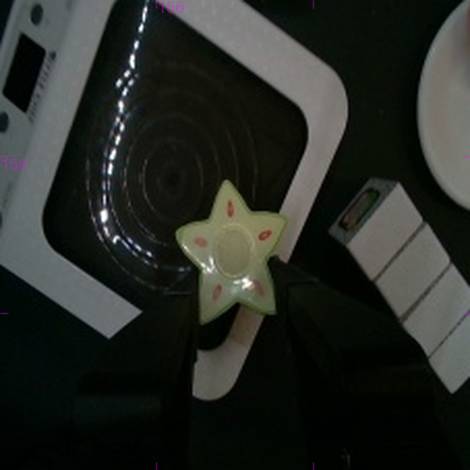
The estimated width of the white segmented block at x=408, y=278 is 0.8 in.
